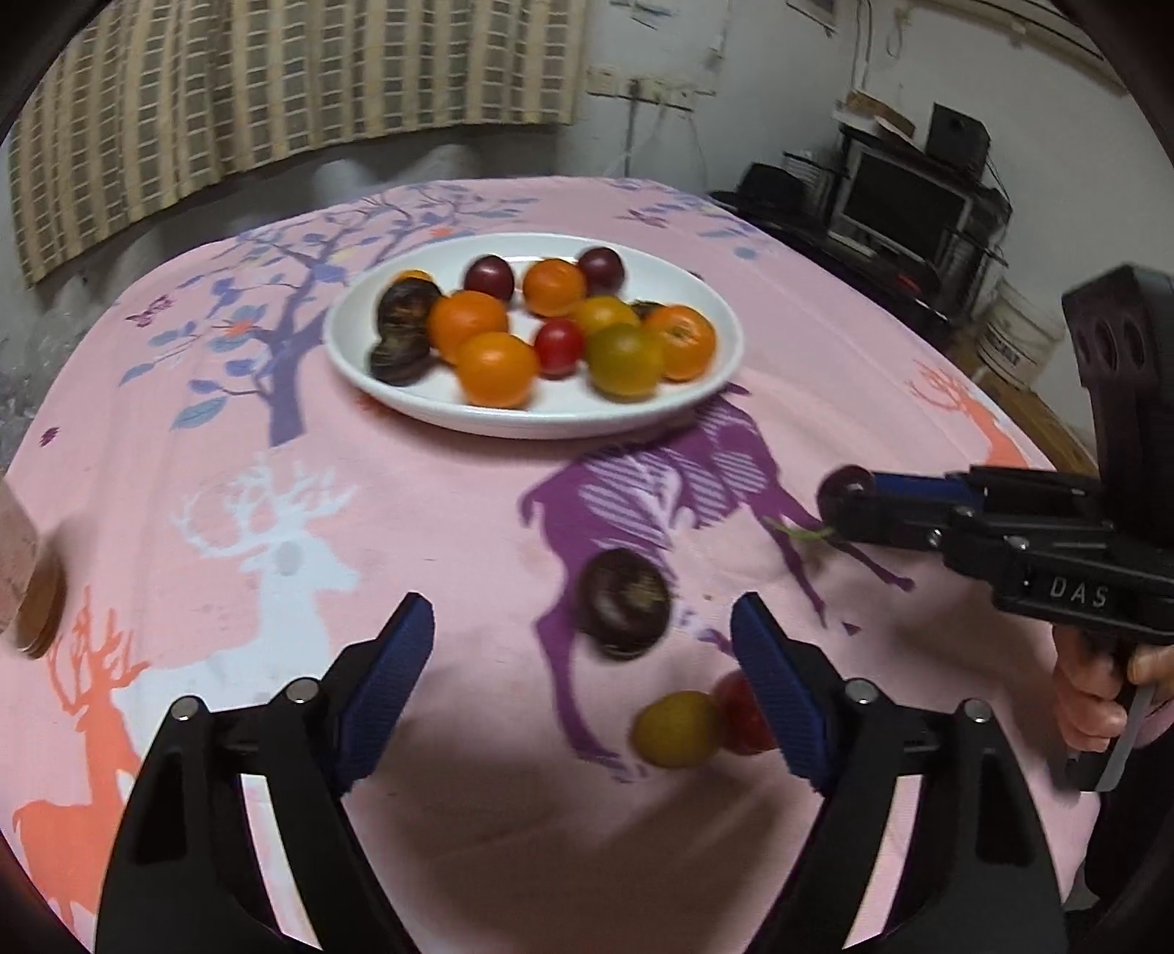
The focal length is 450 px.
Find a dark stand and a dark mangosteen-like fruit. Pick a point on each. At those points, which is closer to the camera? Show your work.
Dark stand: at (878, 271), depth ≈ 81.9 cm
Dark mangosteen-like fruit: at (624, 613), depth ≈ 13.8 cm
Depths: 13.8 < 81.9
Closer to the camera: dark mangosteen-like fruit
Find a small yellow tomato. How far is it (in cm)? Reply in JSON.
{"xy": [676, 730], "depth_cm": 11.6}
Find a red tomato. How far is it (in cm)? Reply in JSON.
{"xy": [737, 708], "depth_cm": 12.1}
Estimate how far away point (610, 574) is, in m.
0.145
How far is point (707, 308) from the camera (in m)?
0.290
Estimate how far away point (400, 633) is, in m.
0.089
